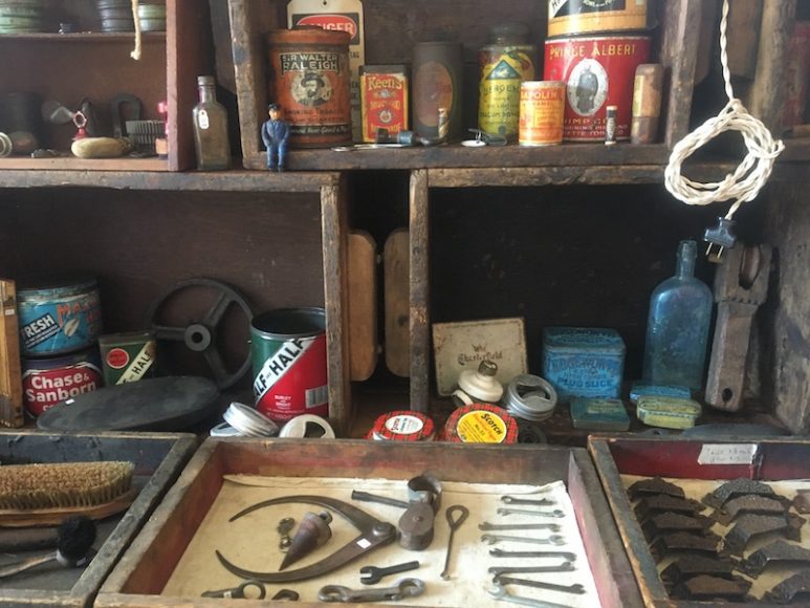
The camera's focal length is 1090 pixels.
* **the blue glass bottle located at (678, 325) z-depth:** 63 in.
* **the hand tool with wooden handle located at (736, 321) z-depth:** 61 in.
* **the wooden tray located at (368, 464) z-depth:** 55 in.
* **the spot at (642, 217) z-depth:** 65 in.
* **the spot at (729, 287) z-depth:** 61 in.
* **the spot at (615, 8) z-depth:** 54 in.
